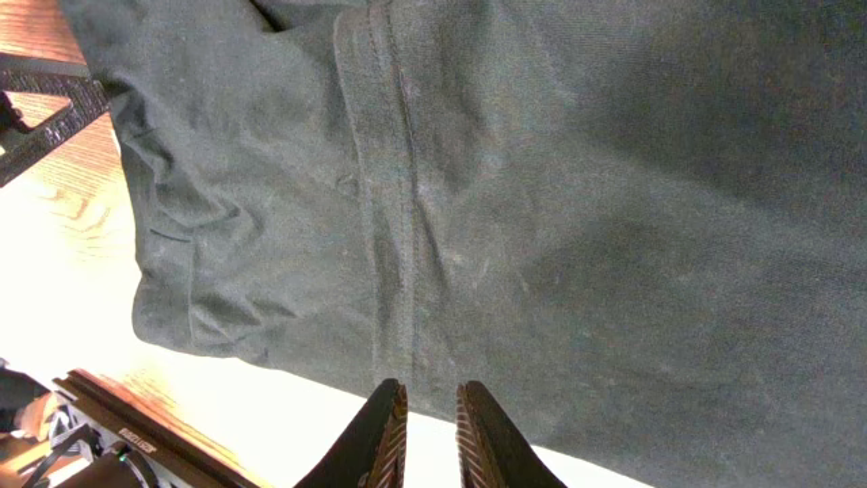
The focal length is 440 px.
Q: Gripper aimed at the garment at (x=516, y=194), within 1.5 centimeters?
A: No.
